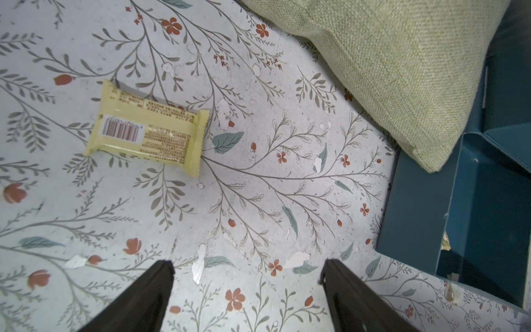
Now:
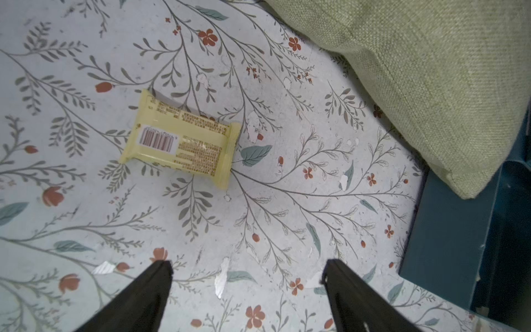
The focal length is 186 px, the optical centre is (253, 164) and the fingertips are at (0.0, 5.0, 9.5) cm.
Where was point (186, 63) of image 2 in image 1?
[150, 52]
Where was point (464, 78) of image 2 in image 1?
[416, 54]
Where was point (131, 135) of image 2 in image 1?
[95, 127]
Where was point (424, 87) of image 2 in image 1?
[381, 64]
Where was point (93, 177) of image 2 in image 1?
[57, 171]
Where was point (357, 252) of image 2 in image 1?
[334, 231]
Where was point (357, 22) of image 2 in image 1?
[312, 3]
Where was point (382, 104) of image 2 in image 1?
[348, 85]
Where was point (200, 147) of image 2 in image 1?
[167, 135]
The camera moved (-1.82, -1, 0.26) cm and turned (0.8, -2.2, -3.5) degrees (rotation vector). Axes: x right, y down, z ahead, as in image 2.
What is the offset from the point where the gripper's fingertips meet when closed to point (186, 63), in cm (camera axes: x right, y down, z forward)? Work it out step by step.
Match in image 1: (150, 52)
Lens distortion: small
Corrected for the turn = (150, 52) rotated by (-0.8, 2.2, 3.5) degrees = (167, 52)
Shift in x = 167 - 186 = -19 px
Pixels from centre = 167 - 253 = -86 px
Depth = (focal length * move right - pixels from centre * move ahead) / shift = (186 * (-1.82) - (-86) * 0.26) / (-19) = (-338.52 - (-22.36)) / (-19) = -316.16 / (-19) = 16.6 cm
Right of the camera ~ -6.0 cm
Down from the camera ~ -8.4 cm
Offset = (right, down, depth) - fingertips = (-6.0, -8.4, 16.6) - (0.0, 5.0, 9.5) = (-6.0, -13.4, 7.1) cm
Between the fingers? no
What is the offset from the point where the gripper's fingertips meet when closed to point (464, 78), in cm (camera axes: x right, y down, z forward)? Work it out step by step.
Match in image 1: (416, 54)
Lens distortion: small
Corrected for the turn = (416, 54) rotated by (-0.8, 2.2, 3.5) degrees = (434, 64)
Shift in x = 434 - 464 = -30 px
Pixels from centre = 434 - 253 = 181 px
Depth = (focal length * move right - pixels from centre * move ahead) / shift = (186 * (-1.82) - 181 * 0.26) / (-30) = (-338.52 - 47.06) / (-30) = -385.58 / (-30) = 12.9 cm
Right of the camera ~ 14.8 cm
Down from the camera ~ -5.6 cm
Offset = (right, down, depth) - fingertips = (14.8, -5.6, 12.9) - (0.0, 5.0, 9.5) = (14.8, -10.6, 3.4) cm
Between the fingers? no
